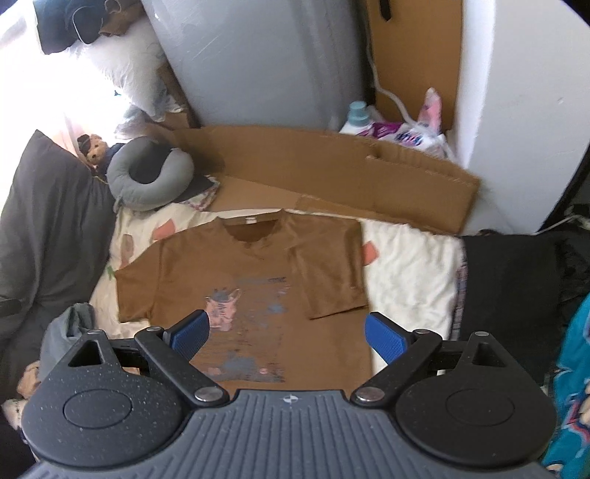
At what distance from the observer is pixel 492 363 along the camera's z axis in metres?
0.065

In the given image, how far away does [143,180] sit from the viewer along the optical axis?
771 millimetres

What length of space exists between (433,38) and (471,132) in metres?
0.294

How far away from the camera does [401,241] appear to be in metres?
0.602

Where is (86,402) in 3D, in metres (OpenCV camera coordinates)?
(-0.047, 0.037, 0.042)

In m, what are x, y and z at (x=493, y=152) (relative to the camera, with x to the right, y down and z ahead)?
(0.373, -0.171, 0.382)

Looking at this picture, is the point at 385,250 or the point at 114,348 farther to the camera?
the point at 385,250

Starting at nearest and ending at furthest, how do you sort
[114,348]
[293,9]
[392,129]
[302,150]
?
[114,348] < [293,9] < [392,129] < [302,150]

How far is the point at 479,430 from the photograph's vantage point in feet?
0.120

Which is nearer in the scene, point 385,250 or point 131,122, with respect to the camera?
point 385,250

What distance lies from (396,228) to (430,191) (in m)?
0.144

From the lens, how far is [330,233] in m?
0.635

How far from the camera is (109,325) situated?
0.643 metres

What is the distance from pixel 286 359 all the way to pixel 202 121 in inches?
28.65

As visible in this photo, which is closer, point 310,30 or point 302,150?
point 310,30

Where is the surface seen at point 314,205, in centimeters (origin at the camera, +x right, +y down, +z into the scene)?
(6.5, -11.0, 75.3)

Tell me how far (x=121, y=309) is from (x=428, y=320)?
76.8 cm

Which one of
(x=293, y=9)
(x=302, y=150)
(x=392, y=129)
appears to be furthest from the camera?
(x=302, y=150)

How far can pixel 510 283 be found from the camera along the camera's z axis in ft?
1.281

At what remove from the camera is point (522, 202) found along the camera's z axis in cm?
41.1

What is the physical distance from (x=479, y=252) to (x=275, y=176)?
58.3cm

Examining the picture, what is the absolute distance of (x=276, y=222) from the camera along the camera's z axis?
692 mm

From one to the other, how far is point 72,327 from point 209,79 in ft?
2.467
